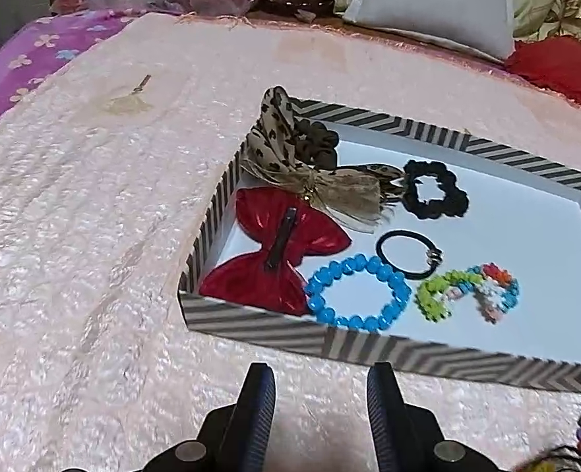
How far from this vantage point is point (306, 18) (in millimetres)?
805

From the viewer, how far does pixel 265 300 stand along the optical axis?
222 millimetres

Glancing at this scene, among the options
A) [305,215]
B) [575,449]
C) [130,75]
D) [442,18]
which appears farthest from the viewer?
[442,18]

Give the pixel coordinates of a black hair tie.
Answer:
[409,251]

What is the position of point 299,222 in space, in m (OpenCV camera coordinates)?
(0.006, -0.009, 0.269)

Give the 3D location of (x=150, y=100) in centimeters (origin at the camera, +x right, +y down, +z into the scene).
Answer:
(-15.5, -15.1, 41.3)

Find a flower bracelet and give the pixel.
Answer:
(475, 291)

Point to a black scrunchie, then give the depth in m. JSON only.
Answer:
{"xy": [432, 188], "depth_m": 0.326}

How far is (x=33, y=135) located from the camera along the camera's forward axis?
360 mm

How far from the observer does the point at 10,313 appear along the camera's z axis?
216 millimetres

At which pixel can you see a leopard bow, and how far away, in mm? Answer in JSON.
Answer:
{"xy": [275, 133], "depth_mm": 284}

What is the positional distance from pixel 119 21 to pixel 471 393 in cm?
77.8

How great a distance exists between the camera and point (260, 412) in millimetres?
97

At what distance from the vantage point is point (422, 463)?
0.069 meters

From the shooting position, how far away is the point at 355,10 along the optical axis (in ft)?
2.656

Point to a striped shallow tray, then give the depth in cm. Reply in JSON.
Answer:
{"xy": [428, 356], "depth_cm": 19.2}

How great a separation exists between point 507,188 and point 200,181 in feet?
0.905

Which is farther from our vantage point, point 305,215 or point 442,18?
point 442,18

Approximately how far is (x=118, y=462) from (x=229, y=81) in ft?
1.349

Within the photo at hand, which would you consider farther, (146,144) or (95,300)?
(146,144)

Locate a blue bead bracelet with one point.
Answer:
(356, 294)

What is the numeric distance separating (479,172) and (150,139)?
0.310 metres

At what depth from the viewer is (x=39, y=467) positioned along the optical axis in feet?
0.502
